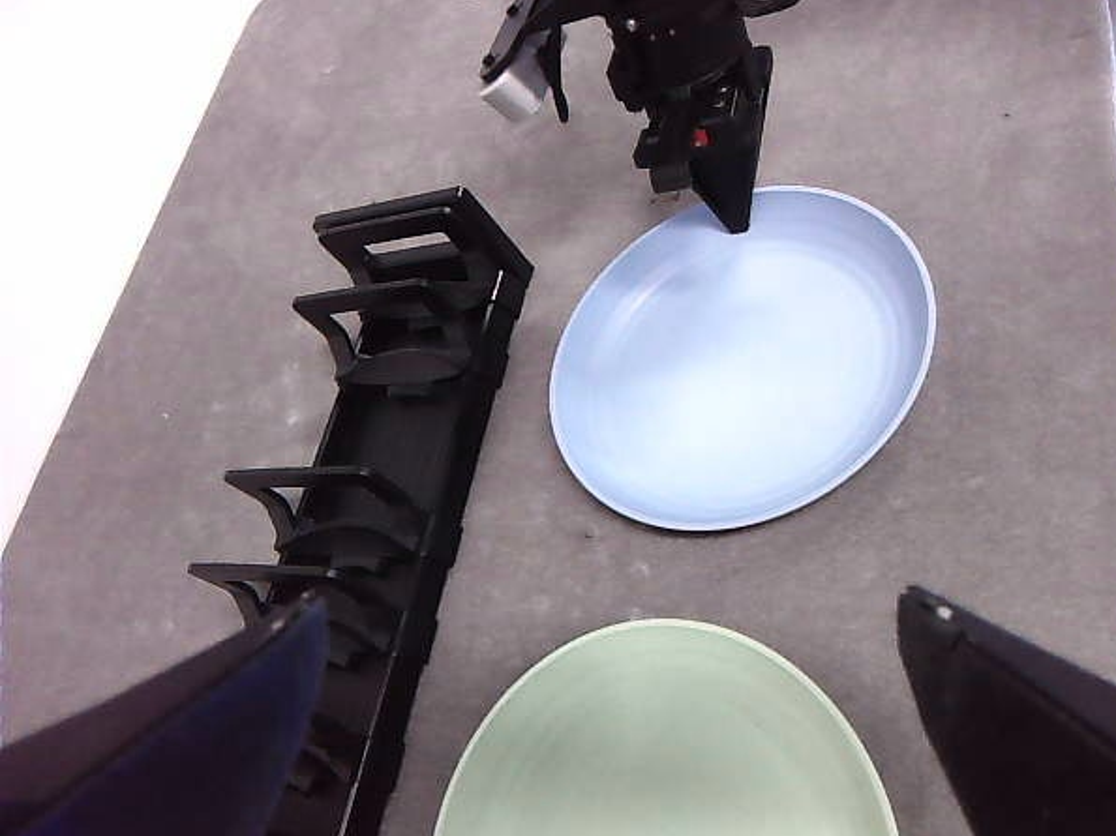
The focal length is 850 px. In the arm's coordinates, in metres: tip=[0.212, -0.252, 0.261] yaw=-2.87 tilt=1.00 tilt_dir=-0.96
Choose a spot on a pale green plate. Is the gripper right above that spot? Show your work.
Pale green plate: at (664, 756)
Where the gripper would land: (930, 828)
Error right in the image ≈ -0.102 m
Error up in the image ≈ 0.035 m
Image right, in the arm's axes = (cos(yaw), sin(yaw)) = (cos(-2.87), sin(-2.87)) = (-0.963, -0.268)
Image up, in the arm's axes = (-sin(yaw), cos(yaw)) = (0.268, -0.963)
Move = error right × image right + error up × image up = -0.102 × (-0.963, -0.268) + 0.035 × (0.268, -0.963) = (0.108, -0.006) m
Target = tip + move = (0.212, -0.252) + (0.108, -0.006) = (0.320, -0.258) m
Distance to move = √(0.108² + (-0.006)²) = 0.108 m
Lined up (within 0.02 m)? 0.108 ≥ 0.02, so no
